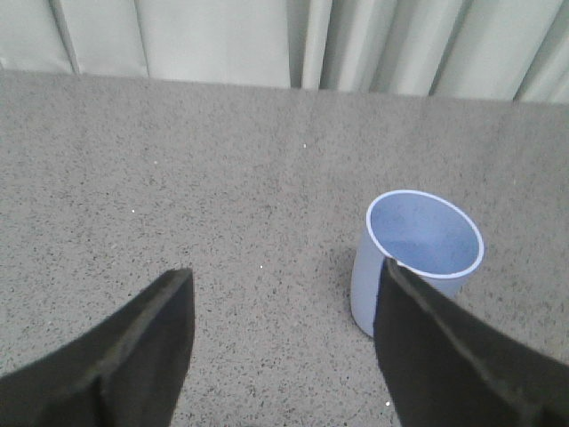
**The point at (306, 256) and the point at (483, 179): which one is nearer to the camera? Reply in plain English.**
The nearer one is the point at (306, 256).

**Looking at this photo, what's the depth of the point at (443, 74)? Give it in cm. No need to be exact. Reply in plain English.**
Its depth is about 68cm.

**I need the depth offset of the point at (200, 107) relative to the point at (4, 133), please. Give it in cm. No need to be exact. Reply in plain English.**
Depth difference is 8cm.

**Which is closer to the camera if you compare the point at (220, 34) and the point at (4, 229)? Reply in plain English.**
Closer: the point at (4, 229)

